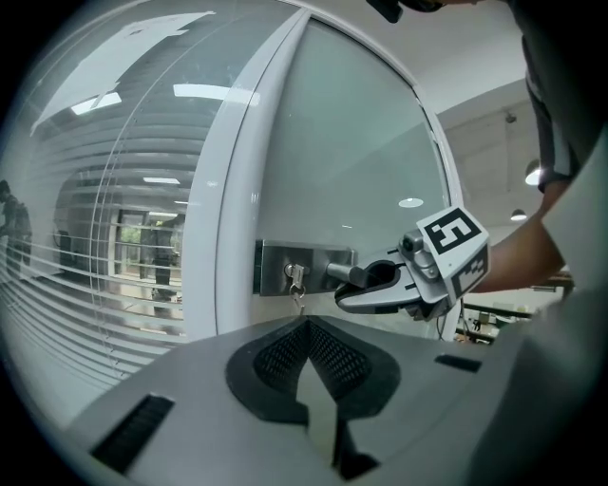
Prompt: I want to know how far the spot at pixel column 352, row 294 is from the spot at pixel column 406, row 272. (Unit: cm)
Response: About 7.3 cm

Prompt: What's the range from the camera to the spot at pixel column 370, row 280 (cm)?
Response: About 18.4 cm

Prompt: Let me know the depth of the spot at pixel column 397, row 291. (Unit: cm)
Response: About 14.3 cm

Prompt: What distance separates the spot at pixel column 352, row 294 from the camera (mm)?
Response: About 176 mm

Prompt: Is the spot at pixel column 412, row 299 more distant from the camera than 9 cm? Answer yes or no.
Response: Yes

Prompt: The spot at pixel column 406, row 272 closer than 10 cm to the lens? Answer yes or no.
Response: No

